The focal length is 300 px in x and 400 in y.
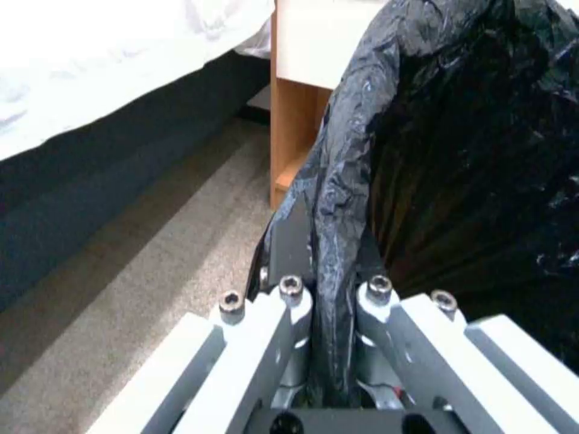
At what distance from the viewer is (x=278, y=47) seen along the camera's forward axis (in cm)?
63.0

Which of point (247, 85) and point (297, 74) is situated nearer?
point (297, 74)

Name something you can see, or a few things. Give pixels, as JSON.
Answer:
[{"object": "crinkled black bag", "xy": [458, 150]}]

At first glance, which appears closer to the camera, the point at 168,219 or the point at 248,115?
the point at 168,219

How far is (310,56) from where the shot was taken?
61.0 cm

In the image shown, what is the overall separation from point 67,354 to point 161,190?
417 mm

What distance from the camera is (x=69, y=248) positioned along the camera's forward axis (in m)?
0.418

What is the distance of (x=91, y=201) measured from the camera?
433mm

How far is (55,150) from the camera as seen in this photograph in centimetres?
36.6

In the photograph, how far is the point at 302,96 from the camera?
827 mm

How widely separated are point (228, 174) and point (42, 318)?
1.736 feet

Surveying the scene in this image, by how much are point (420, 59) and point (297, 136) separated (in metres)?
0.739

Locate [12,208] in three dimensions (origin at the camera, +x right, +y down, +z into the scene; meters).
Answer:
(-0.321, -0.008, 0.338)

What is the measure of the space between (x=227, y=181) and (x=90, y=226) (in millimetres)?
488

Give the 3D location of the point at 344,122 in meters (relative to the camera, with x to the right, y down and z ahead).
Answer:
(0.022, -0.028, 0.116)

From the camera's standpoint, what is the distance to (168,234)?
745mm

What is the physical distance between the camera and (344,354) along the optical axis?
0.304 ft

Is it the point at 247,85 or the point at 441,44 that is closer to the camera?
the point at 441,44
